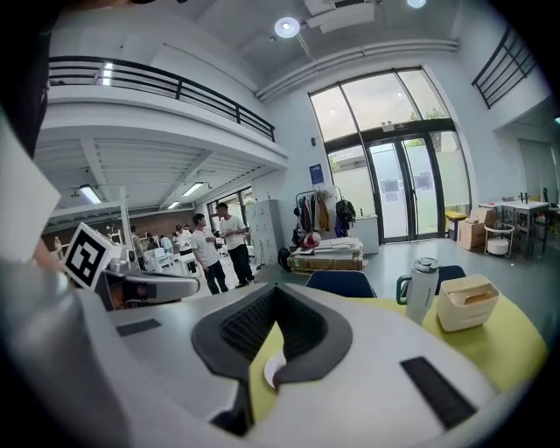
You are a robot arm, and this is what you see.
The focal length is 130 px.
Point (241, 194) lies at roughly 476.5 cm from the camera.
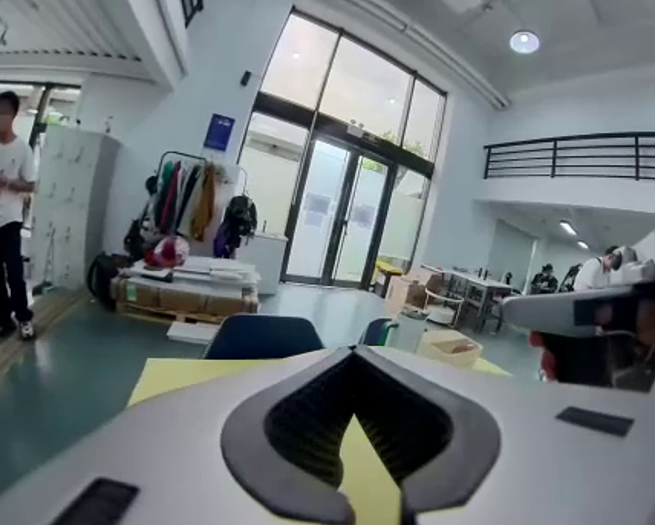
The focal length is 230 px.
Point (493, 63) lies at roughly 300.7 cm from the camera.
